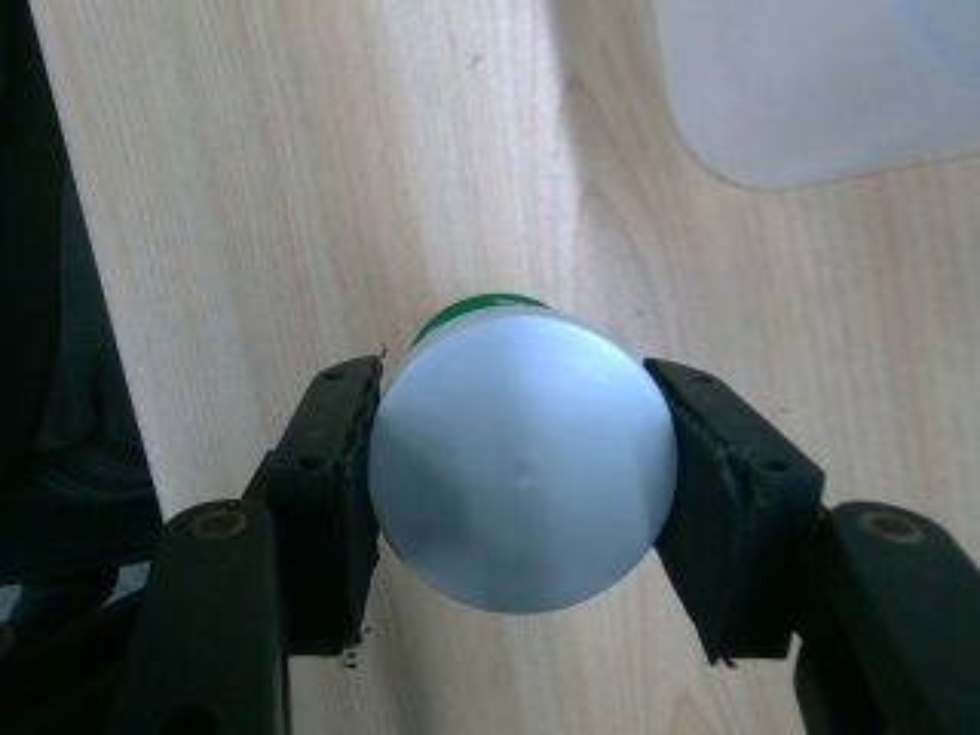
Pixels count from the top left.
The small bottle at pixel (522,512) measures 4 cm across.
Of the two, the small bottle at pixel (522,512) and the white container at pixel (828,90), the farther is the white container.
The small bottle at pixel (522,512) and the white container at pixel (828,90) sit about 16 cm from each other.
